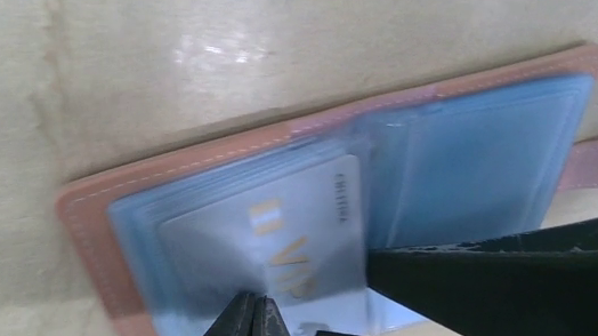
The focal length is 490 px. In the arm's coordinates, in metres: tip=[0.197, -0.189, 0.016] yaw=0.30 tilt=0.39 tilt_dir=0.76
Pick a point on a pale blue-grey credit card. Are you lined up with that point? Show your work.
Pale blue-grey credit card: at (280, 231)
Where the gripper would land: (242, 278)
Offset right in the image: about 0.009 m
Offset up in the image: about 0.023 m
Image right, in the arm's axes = (cos(yaw), sin(yaw)) = (cos(0.30), sin(0.30)) = (0.955, 0.296)
Image up, in the arm's axes = (-sin(yaw), cos(yaw)) = (-0.296, 0.955)
Move = offset right * image right + offset up * image up = 0.009 * (0.955, 0.296) + 0.023 * (-0.296, 0.955) = (0.002, 0.025) m
New position = tip + move = (0.197, -0.189) + (0.002, 0.025) = (0.199, -0.164) m
Length of the move = sqrt(0.002^2 + 0.025^2) = 0.025 m
Lined up (within 0.02 m)? 0.025 >= 0.02, so no
